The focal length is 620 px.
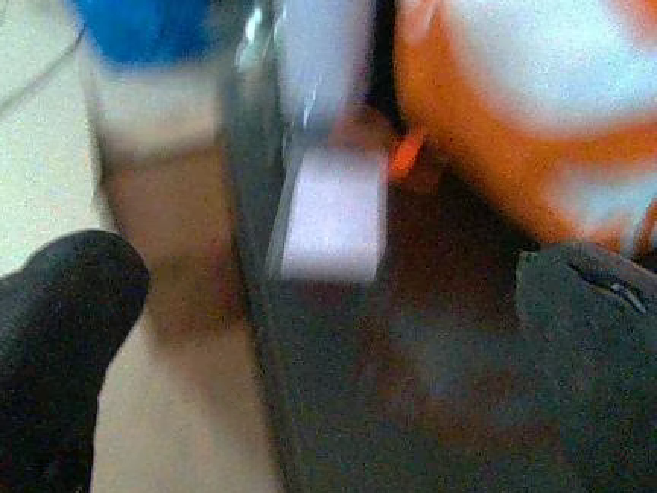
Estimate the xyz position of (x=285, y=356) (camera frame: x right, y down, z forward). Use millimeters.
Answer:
(-22, 54, 308)

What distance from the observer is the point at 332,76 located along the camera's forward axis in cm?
38.6

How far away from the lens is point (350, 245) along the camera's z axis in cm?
34.4

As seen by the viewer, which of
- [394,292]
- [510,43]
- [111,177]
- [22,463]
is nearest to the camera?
[22,463]

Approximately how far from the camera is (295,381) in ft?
0.98

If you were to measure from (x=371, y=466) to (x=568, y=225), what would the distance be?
0.15 metres

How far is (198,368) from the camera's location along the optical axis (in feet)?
2.98

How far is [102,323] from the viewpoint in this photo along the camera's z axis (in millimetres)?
85

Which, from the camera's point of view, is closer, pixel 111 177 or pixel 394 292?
pixel 394 292

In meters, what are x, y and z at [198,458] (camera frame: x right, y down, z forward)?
(-0.177, 0.286, 0.837)

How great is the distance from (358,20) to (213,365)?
662 mm

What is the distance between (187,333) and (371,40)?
2.204 ft

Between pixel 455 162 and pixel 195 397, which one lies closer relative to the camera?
pixel 455 162

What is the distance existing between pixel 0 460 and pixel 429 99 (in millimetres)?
303

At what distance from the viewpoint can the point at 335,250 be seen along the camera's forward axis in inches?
13.47

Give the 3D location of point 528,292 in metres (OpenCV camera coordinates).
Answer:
(0.031, 0.007, 0.099)

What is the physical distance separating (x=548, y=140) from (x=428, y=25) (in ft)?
0.26

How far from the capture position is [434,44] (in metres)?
0.30

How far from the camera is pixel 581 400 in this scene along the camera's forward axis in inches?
3.37

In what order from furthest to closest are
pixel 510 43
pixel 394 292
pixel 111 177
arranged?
pixel 111 177 → pixel 394 292 → pixel 510 43

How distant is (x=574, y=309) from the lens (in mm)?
87

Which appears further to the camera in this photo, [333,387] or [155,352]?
[155,352]

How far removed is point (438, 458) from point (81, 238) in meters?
0.23
